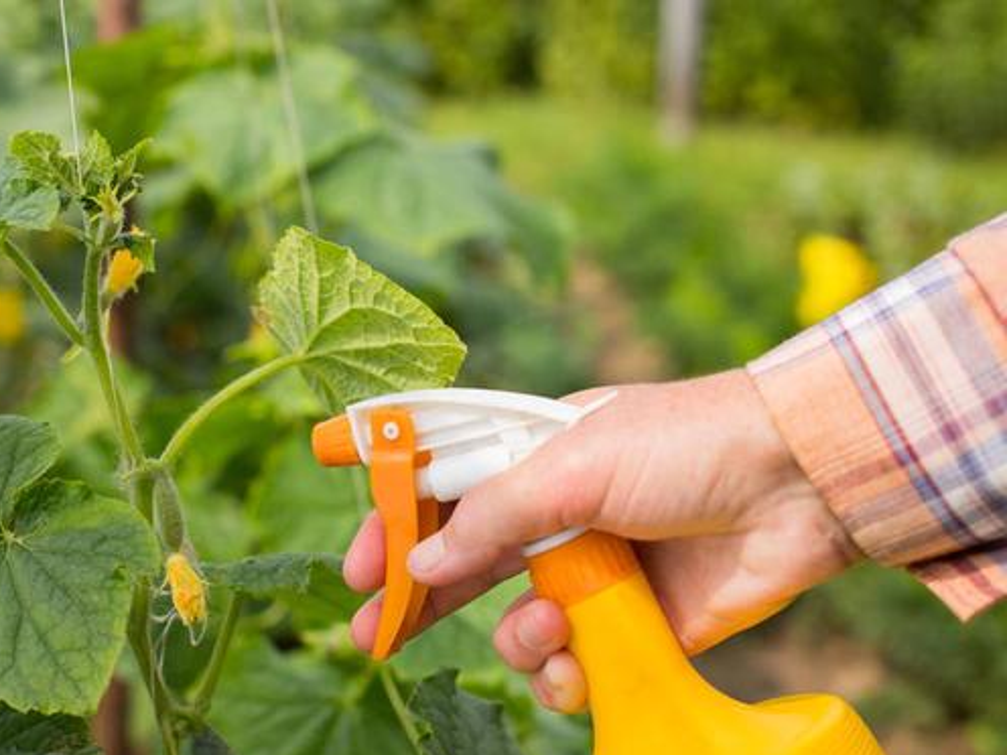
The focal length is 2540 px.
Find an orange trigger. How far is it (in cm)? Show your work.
Position in the image: (396, 524)
Edge pixels: (394, 408), (396, 648)
Apparent span = sqrt((396 - 394)^2 + (648 - 408)^2) = 240 px
True span: about 7.5 cm
Distance = focal length * true span / apparent span = 2540 * 7.5 / 240 = 79.4 cm
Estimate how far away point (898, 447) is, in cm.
80.3
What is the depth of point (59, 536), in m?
0.780
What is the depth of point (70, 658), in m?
0.755
